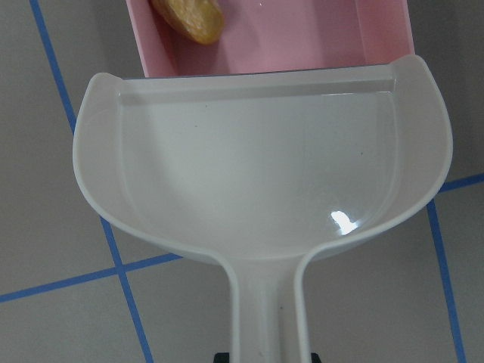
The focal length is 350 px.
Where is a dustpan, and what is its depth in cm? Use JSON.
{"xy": [257, 175], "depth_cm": 23.7}
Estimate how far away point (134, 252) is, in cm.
45.4
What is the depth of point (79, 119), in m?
0.202
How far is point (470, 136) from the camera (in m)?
0.416
